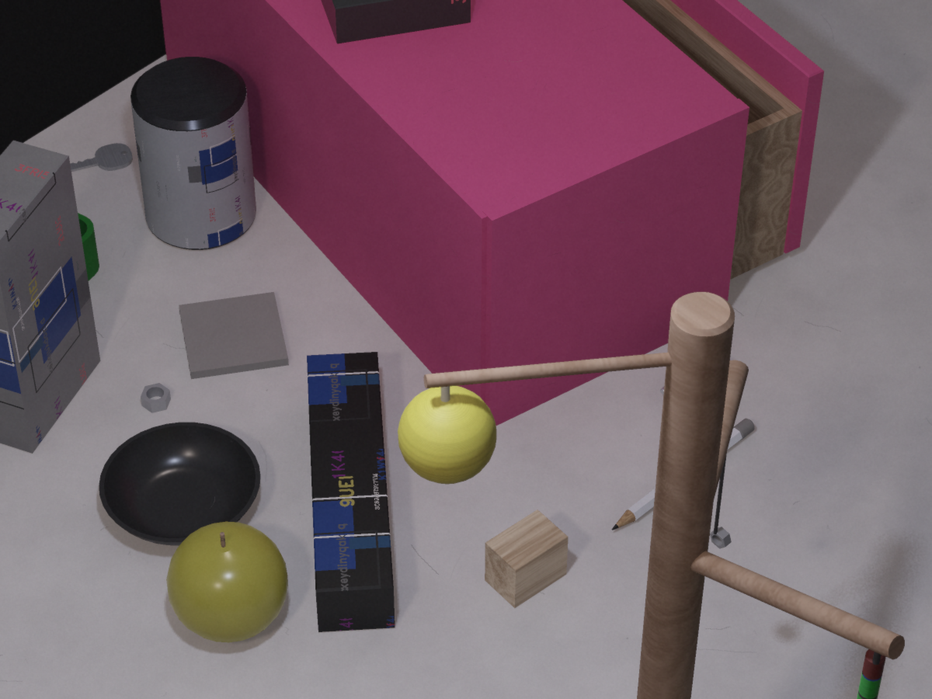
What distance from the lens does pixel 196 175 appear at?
1504 mm

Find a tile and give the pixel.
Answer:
(233, 335)

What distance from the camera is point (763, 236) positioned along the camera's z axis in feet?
4.96

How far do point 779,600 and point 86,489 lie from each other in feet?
1.81

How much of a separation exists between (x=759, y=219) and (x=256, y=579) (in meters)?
0.42

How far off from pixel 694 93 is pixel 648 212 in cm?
7.6

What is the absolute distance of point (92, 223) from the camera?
1523 millimetres

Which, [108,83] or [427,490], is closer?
[427,490]

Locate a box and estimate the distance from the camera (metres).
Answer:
(349,494), 1.353 metres

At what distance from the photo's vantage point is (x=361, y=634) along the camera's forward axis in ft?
4.36

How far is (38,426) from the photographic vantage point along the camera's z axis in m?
1.42

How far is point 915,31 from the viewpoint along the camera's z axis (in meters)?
1.72

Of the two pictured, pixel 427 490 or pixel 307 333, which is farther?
pixel 307 333

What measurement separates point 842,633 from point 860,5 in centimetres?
87.9

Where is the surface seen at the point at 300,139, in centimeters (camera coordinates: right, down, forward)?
(-10.6, -13.5, 150.6)

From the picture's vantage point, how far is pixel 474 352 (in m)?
1.40

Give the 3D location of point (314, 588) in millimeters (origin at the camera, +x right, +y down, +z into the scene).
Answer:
(-87, 138, 1351)

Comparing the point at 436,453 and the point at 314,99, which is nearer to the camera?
the point at 436,453

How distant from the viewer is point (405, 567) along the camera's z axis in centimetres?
136.2
